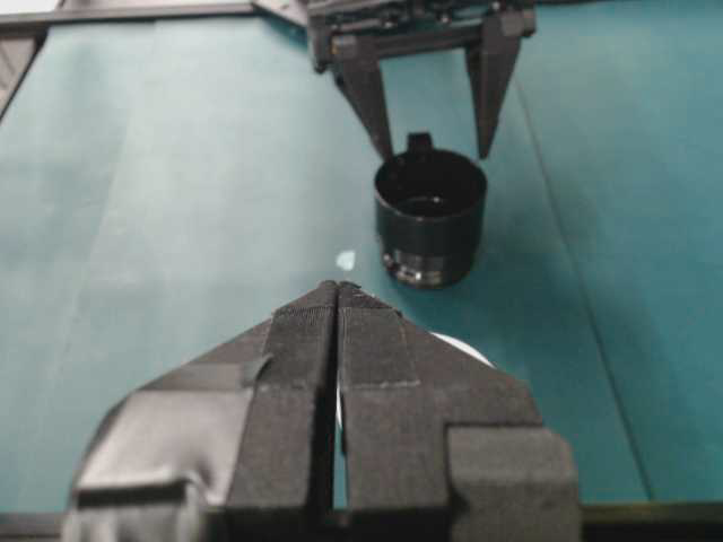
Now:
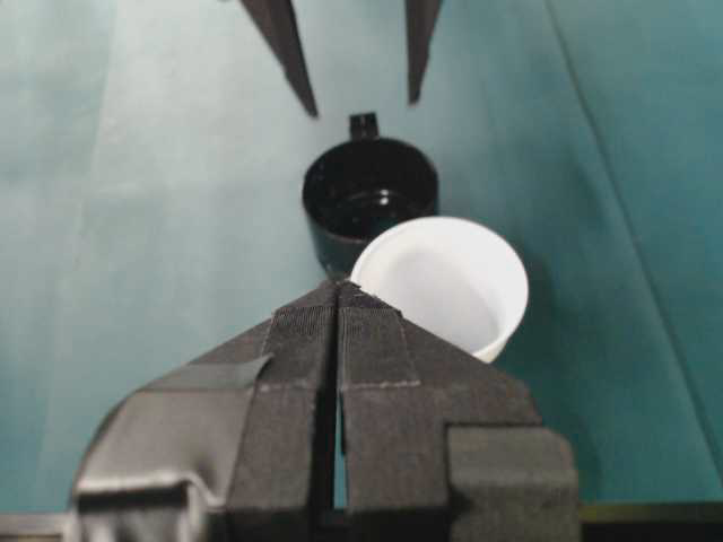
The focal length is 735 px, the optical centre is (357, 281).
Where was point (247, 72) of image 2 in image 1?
[251, 179]
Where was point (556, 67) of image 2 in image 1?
[542, 197]
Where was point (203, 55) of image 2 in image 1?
[210, 160]
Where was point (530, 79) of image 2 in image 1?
[518, 206]
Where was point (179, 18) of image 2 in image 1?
[189, 124]
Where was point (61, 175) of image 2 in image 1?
[61, 261]
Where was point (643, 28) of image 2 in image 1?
[623, 169]
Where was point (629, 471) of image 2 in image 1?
out of view
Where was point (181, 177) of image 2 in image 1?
[179, 272]
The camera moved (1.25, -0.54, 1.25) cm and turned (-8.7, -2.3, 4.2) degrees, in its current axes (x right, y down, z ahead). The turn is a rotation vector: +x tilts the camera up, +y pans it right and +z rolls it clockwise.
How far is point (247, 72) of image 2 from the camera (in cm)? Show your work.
In image 1: (251, 179)
Lens distortion: small
Without the rotation = (251, 179) rotated by (8.7, 2.3, -4.2) degrees = (266, 70)
Parallax in x = 266 - 247 = 19 px
Pixels from centre = 266 - 357 = -91 px
Depth = (focal length * move right - pixels from centre * move ahead) / parallax = (735 * 1.25 - (-91) * 1.25) / 19 = (918.75 - (-113.75)) / 19 = 1032.5 / 19 = 54.3 cm
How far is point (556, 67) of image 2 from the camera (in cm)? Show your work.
In image 1: (542, 197)
Lens distortion: small
Without the rotation = (542, 197) rotated by (8.7, 2.3, -4.2) degrees = (569, 64)
Parallax in x = 569 - 556 = 13 px
Pixels from centre = 569 - 357 = 212 px
Depth = (focal length * move right - pixels from centre * move ahead) / parallax = (735 * 1.25 - 212 * 1.25) / 13 = (918.75 - 265) / 13 = 653.75 / 13 = 50.3 cm
